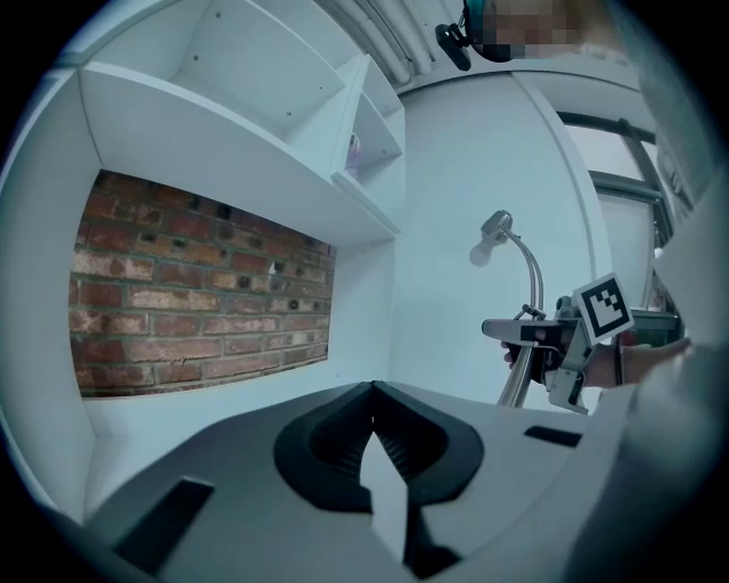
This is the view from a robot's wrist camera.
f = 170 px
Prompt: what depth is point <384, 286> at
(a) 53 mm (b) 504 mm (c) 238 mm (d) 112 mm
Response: b

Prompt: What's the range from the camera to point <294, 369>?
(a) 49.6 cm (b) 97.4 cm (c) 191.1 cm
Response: a

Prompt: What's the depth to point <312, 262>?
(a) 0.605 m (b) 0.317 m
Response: a

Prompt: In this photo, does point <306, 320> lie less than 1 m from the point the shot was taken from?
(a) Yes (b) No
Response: a

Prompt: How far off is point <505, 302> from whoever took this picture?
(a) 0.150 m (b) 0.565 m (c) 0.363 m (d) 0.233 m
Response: b

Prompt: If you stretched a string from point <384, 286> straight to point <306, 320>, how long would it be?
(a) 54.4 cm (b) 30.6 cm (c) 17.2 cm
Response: b

